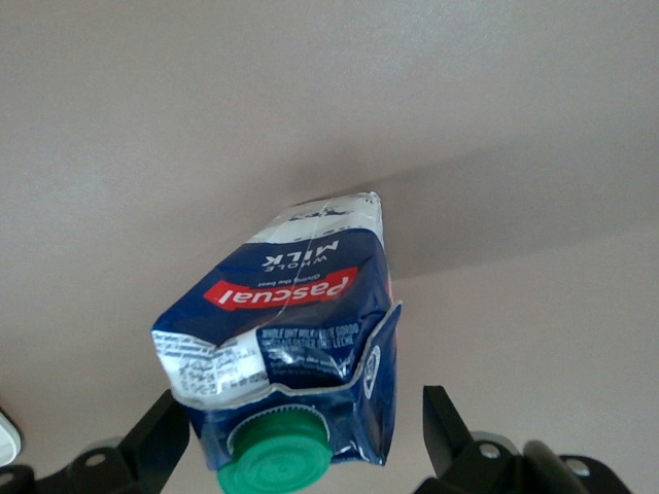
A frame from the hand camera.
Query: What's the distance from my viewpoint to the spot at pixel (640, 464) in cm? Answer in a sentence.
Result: By my estimate, the spot at pixel (640, 464) is 35.8 cm from the camera.
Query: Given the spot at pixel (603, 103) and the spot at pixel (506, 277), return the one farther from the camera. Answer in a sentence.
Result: From the camera's viewpoint, the farther of the spot at pixel (603, 103) and the spot at pixel (506, 277) is the spot at pixel (506, 277).
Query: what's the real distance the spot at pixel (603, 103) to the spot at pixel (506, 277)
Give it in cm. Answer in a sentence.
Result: The straight-line distance between the spot at pixel (603, 103) and the spot at pixel (506, 277) is 13.4 cm.
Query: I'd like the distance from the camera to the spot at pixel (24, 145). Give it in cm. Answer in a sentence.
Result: Looking through the camera, the spot at pixel (24, 145) is about 31.6 cm away.
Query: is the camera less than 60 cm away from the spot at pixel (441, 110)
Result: yes
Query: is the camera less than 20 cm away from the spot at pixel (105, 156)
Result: no
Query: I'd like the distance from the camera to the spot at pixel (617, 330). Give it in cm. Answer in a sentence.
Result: The distance between the lens and the spot at pixel (617, 330) is 31.4 cm.
